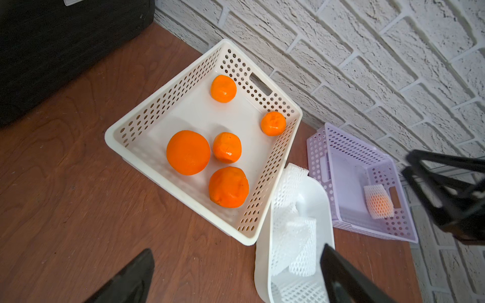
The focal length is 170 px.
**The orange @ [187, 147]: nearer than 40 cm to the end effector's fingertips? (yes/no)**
yes

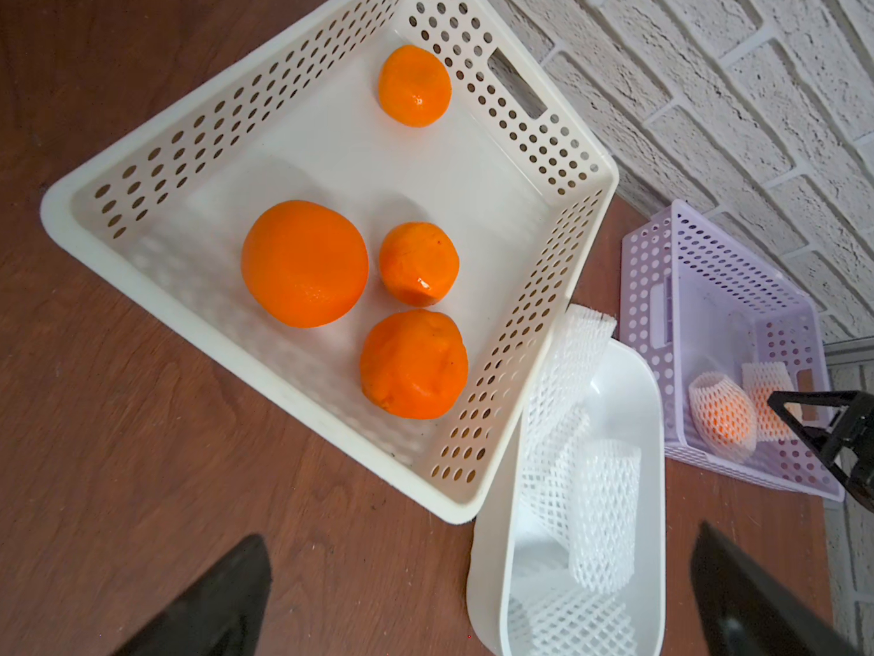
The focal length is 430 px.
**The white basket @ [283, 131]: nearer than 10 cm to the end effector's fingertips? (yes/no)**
no

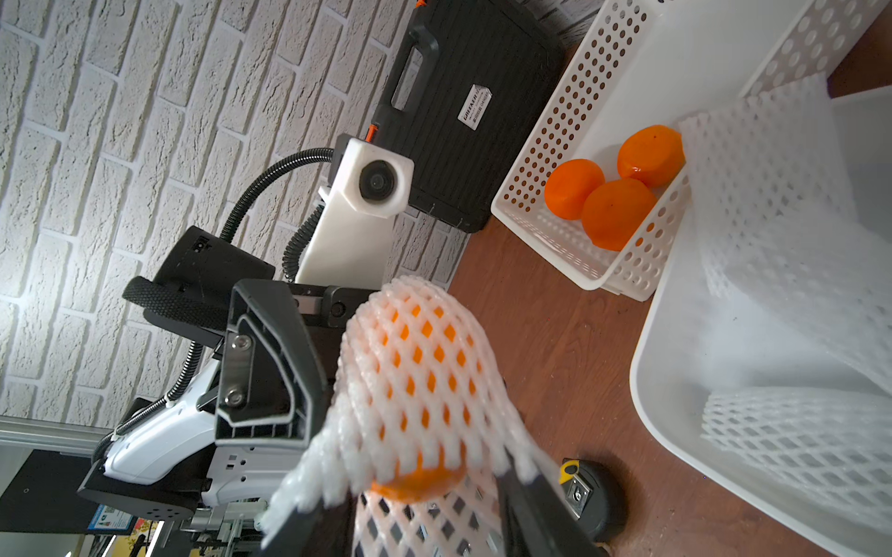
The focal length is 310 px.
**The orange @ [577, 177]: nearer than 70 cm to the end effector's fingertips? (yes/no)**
yes

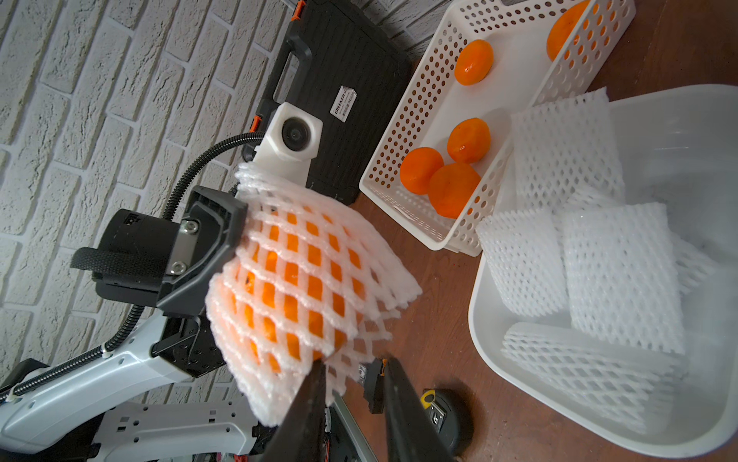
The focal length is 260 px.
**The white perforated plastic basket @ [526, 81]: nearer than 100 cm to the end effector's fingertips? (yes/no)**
yes

